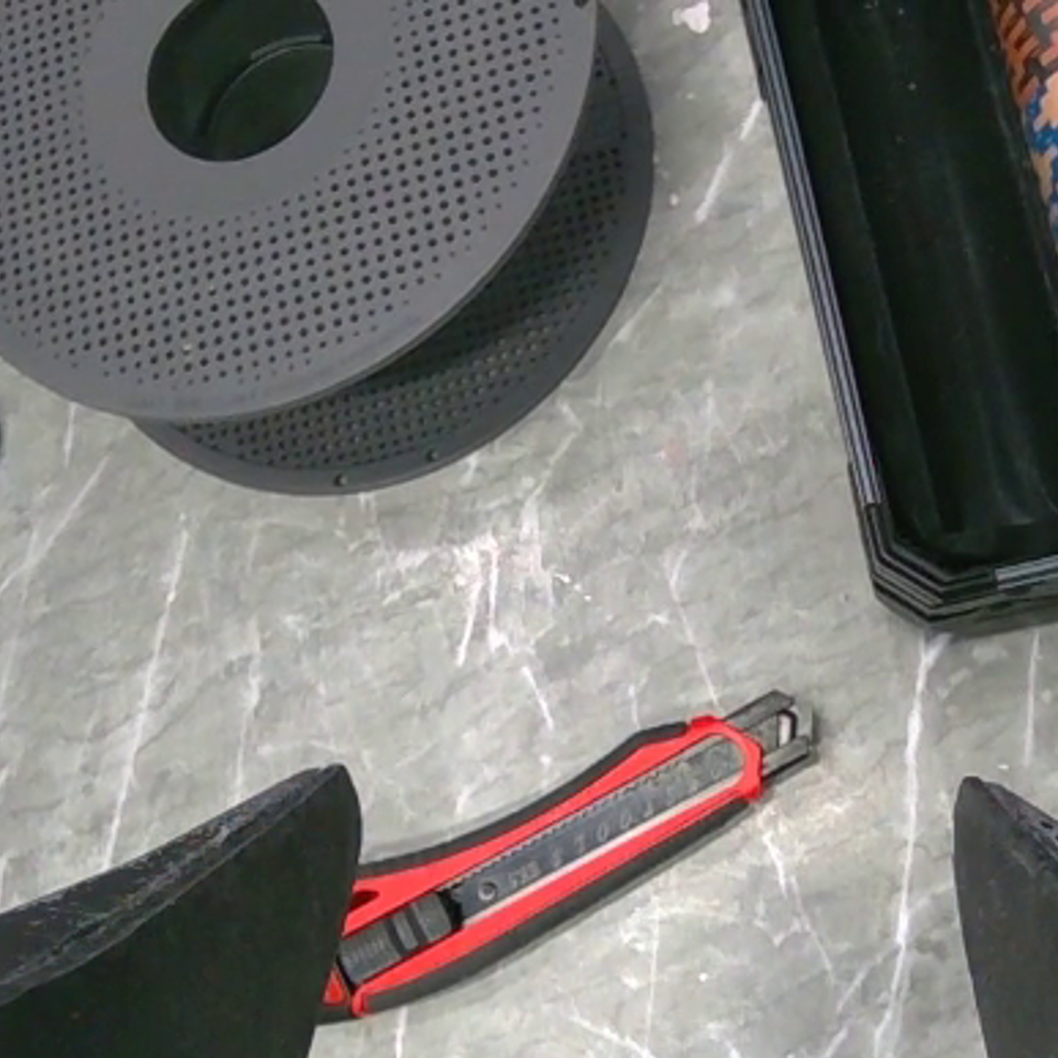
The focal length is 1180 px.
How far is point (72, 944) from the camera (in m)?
0.088
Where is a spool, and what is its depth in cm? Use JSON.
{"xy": [280, 206], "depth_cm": 30.2}
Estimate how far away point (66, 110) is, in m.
0.319
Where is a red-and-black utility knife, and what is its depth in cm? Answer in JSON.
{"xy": [449, 903], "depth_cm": 31.6}
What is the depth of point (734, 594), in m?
0.333
